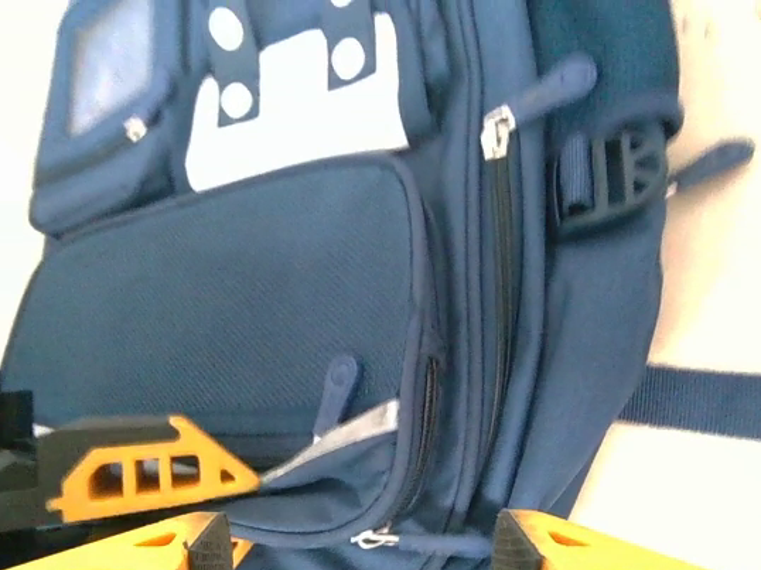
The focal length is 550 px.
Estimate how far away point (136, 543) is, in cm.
7.8
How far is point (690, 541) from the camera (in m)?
0.197
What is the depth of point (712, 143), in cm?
21.1
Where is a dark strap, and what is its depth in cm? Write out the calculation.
Position in the image: (724, 403)
Edges: (717, 434), (723, 372)
Apparent size = √((723 − 717)² + (434 − 372)²) = 62 px
Real size ≈ 2.2 cm
Distance from the camera = focal length × real size / apparent size = 550 × 2.2 / 62 = 19.5 cm
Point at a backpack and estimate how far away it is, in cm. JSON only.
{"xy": [395, 241], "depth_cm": 19.1}
